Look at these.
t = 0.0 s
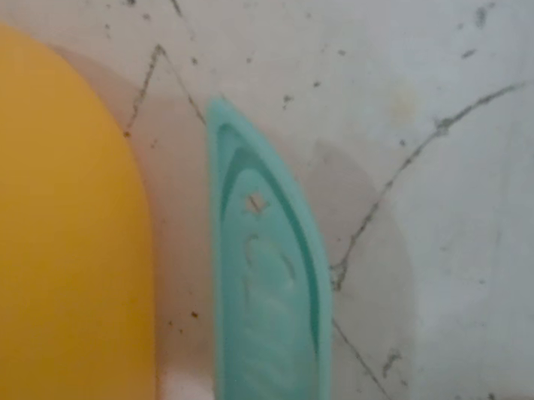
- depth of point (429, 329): 98 mm
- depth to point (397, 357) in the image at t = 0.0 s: 100 mm
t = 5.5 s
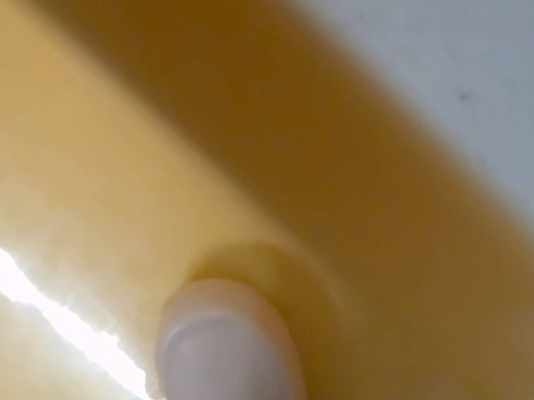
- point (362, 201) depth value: 85 mm
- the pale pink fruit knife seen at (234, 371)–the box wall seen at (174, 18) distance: 53 mm
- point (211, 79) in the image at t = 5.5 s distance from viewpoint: 81 mm
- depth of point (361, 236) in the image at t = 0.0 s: 97 mm
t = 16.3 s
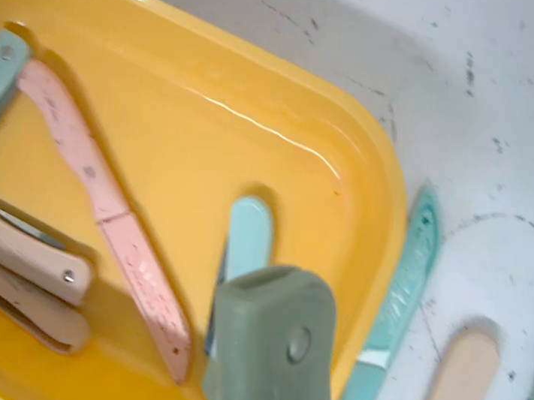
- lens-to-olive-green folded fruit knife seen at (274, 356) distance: 80 mm
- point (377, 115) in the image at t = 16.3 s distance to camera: 254 mm
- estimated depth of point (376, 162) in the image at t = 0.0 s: 94 mm
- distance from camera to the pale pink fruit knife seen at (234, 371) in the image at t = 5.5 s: 81 mm
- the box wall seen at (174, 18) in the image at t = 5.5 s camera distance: 79 mm
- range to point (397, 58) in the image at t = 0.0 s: 90 mm
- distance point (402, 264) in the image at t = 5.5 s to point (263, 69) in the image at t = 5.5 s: 39 mm
